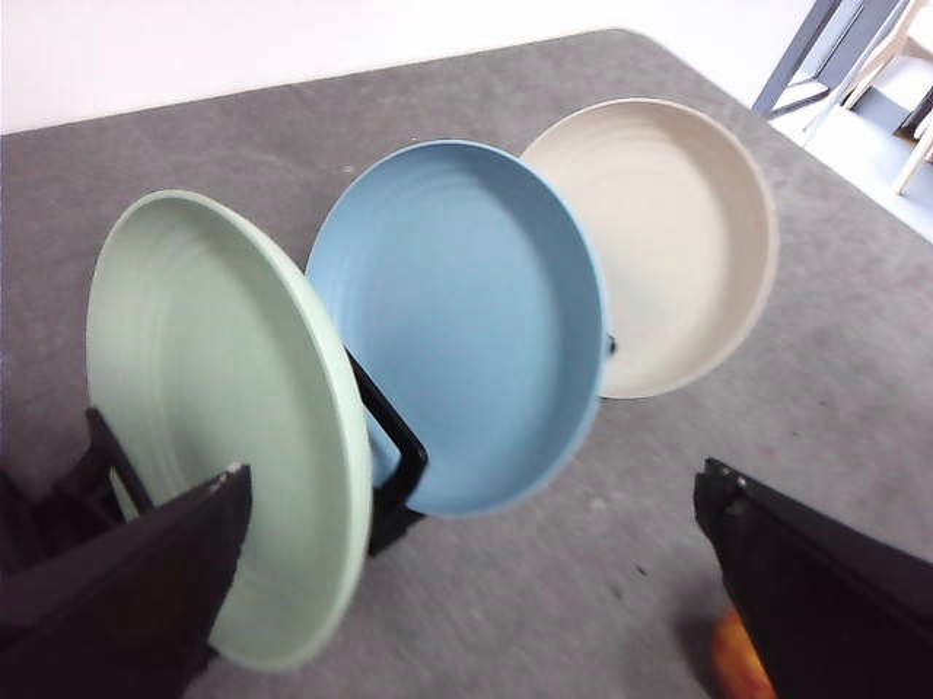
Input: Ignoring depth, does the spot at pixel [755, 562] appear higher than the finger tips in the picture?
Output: No.
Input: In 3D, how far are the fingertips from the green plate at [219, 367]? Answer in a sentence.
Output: The green plate at [219, 367] is located 217 mm from the end effector's fingertips.
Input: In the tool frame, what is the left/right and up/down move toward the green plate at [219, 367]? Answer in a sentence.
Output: To center the green plate at [219, 367] on the tool axis, the gripper moves 121 mm to the left and 45 mm down.
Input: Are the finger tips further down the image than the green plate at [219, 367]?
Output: Yes.
